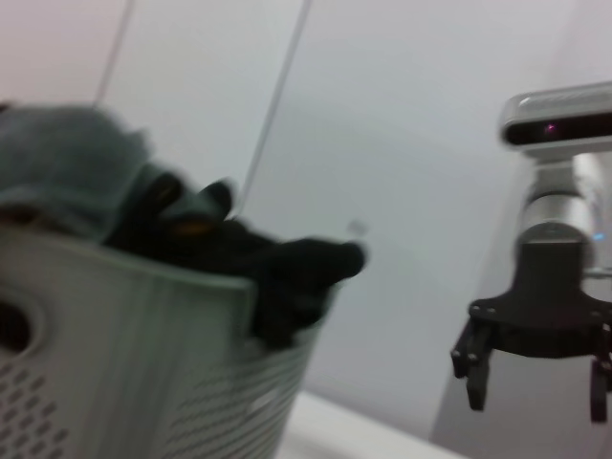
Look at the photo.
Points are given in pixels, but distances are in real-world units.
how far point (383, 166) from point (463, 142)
Around 12.4 centimetres
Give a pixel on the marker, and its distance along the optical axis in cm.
This photo doesn't show any marker.
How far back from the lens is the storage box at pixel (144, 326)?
Around 29.4 centimetres
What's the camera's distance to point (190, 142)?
Around 68.0 centimetres
